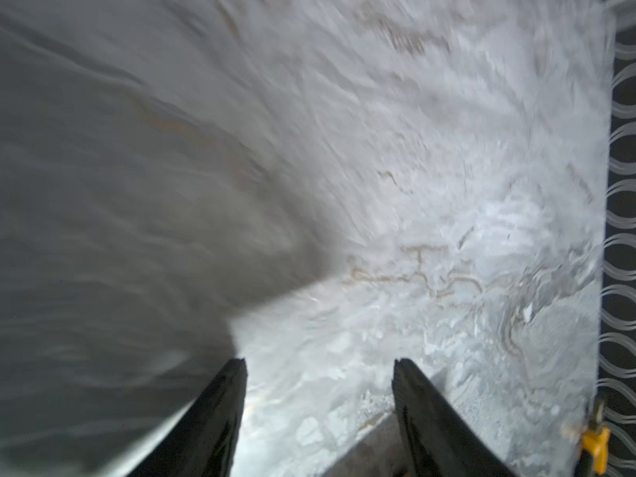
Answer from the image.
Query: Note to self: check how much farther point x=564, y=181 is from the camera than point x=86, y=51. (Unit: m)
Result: 0.216 m
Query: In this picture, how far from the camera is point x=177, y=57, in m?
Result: 0.078 m
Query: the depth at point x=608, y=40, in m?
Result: 0.338 m
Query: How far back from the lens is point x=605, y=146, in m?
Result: 0.371 m
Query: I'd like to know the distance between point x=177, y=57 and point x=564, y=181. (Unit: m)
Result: 0.371 m
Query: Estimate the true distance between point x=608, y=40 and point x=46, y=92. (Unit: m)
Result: 0.573 m
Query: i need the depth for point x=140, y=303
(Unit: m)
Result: 0.081 m
